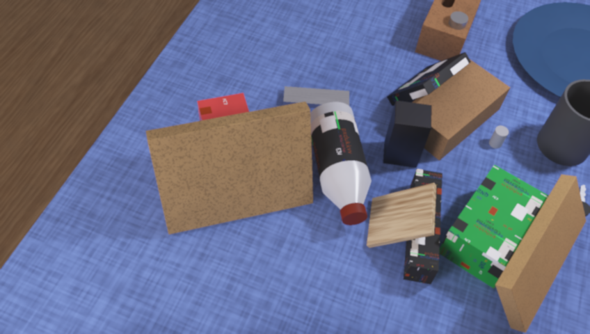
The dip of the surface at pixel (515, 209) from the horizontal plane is 0 deg.
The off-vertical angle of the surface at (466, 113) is 90 deg.
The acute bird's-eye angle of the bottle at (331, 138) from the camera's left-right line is 81 deg.
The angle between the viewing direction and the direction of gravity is 35 deg.
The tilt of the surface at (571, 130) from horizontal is 90 deg.
